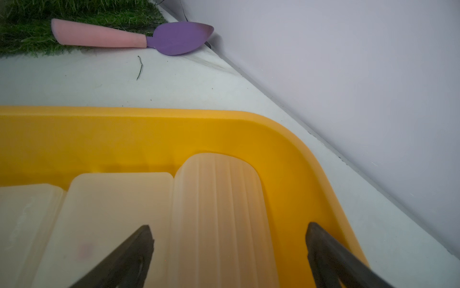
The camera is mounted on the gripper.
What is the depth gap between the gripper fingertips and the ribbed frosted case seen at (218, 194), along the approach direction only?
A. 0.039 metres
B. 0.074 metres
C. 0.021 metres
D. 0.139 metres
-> A
